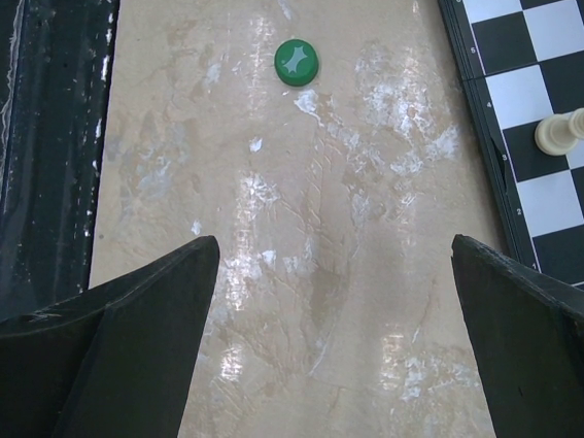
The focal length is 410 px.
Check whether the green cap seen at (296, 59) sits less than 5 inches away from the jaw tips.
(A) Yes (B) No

(B) No

